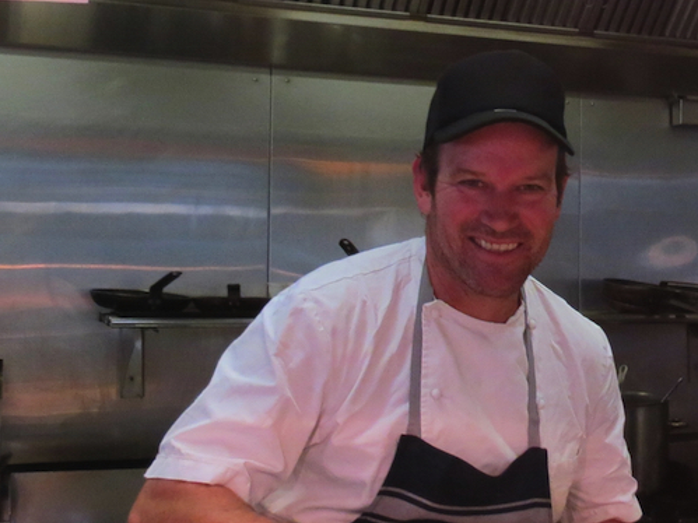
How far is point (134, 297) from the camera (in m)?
2.93
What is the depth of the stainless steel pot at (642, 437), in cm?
321.5
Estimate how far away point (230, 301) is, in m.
3.02
